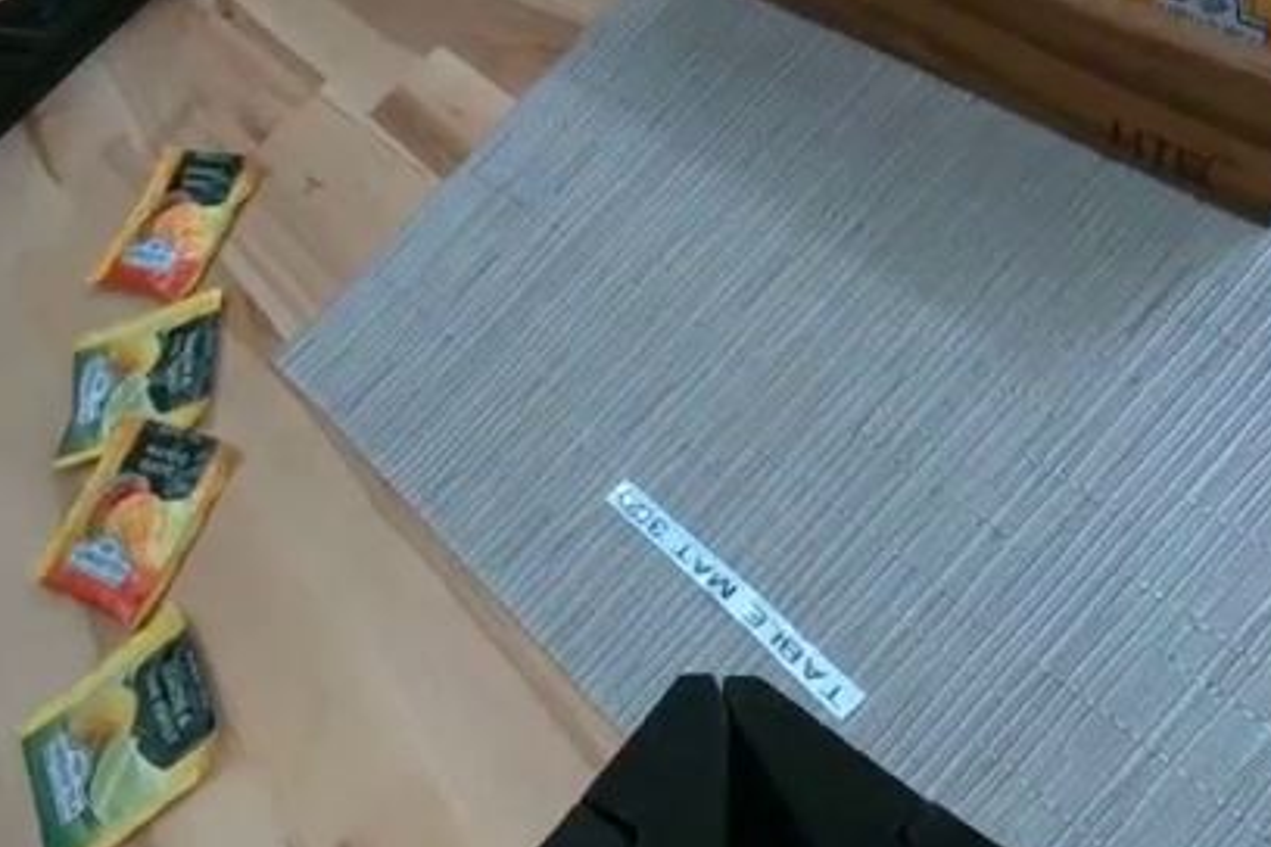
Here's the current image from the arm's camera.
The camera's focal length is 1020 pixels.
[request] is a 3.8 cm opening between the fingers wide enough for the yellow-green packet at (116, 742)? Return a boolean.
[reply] false
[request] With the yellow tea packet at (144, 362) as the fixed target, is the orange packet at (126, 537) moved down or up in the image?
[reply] up
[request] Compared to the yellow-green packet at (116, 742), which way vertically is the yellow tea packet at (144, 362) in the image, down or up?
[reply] up
